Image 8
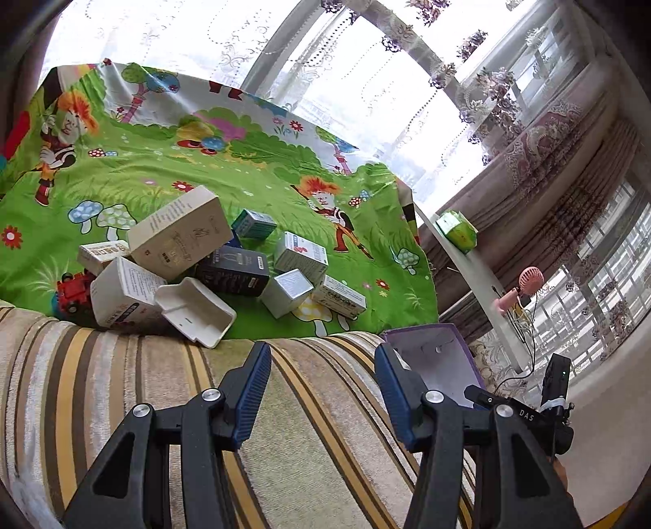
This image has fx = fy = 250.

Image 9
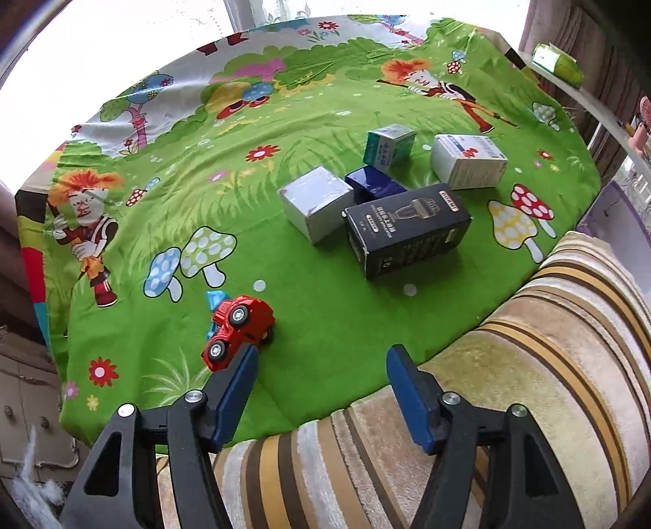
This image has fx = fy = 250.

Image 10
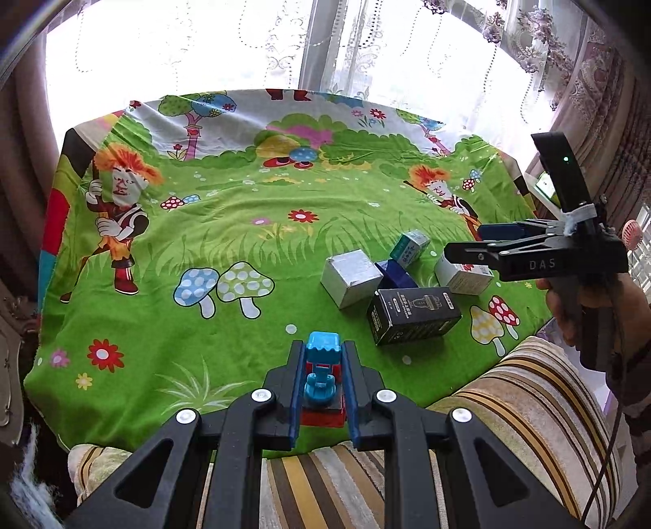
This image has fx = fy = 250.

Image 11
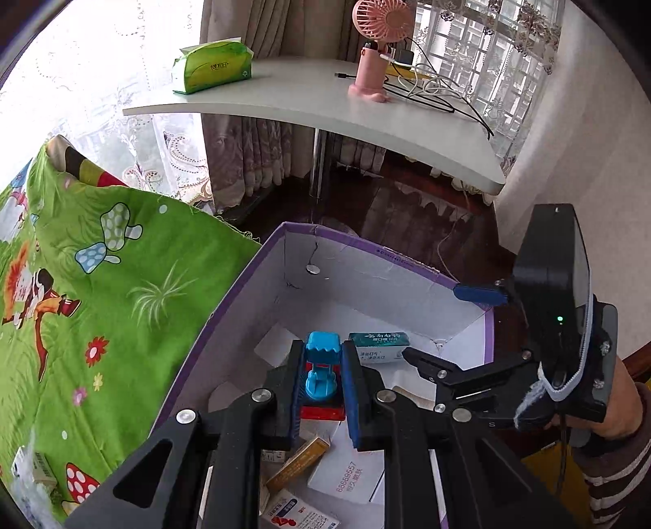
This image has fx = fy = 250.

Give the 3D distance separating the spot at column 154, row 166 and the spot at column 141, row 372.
roughly 666 millimetres
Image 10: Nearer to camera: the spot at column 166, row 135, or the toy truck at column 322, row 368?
the toy truck at column 322, row 368
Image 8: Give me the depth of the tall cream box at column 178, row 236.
roughly 195 millimetres
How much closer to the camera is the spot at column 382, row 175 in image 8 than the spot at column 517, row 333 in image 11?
208 millimetres
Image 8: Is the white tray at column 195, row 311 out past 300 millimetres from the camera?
nope
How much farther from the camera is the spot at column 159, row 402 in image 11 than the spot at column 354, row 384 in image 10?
64 millimetres
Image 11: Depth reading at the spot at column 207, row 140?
roughly 679 millimetres
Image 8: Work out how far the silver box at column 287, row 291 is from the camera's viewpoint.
roughly 271 millimetres
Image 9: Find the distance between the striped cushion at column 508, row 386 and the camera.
roughly 87 millimetres
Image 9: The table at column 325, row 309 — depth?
roughly 175 millimetres
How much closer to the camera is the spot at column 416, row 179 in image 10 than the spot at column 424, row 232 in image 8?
619 millimetres
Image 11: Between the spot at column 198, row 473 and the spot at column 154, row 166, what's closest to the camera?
the spot at column 198, row 473
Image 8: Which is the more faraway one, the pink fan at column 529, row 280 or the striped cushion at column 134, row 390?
the pink fan
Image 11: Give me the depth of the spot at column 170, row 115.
roughly 557 millimetres
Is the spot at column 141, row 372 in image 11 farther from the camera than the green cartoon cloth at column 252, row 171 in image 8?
nope
